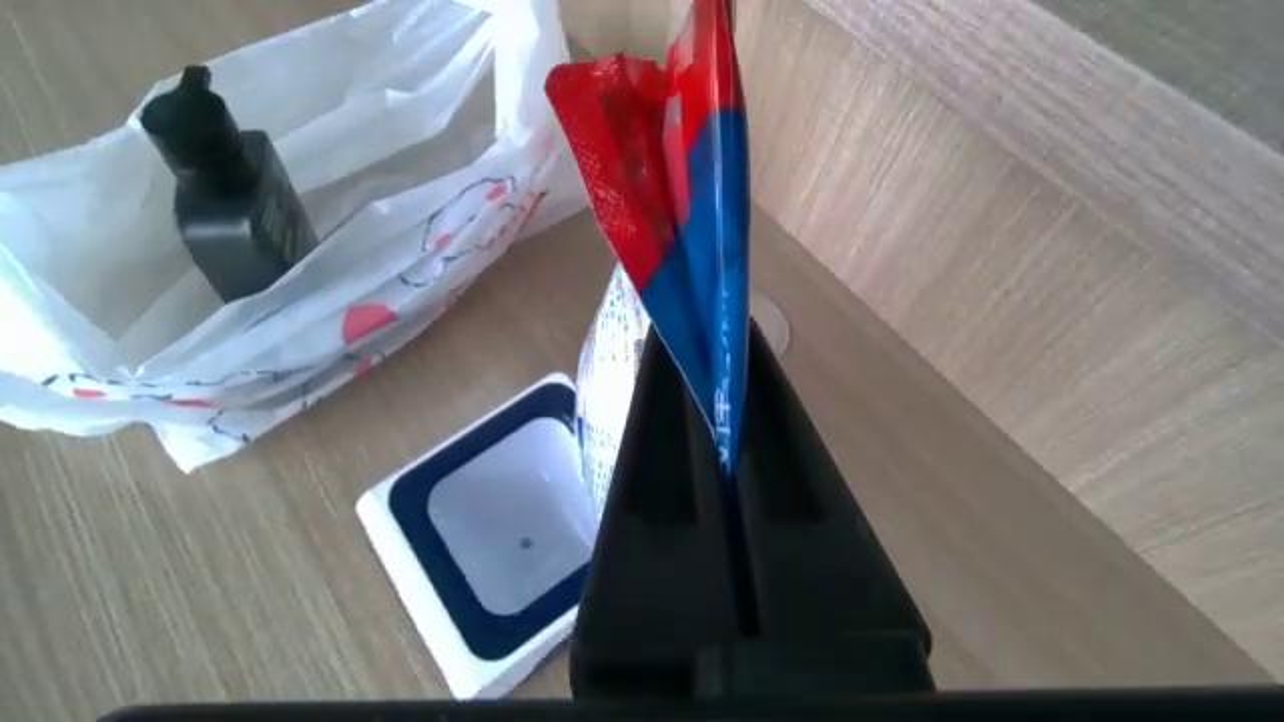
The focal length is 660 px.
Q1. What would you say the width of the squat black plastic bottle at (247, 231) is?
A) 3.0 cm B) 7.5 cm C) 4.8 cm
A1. C

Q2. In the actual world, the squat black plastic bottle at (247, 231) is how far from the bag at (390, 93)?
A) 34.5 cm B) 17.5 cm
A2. B

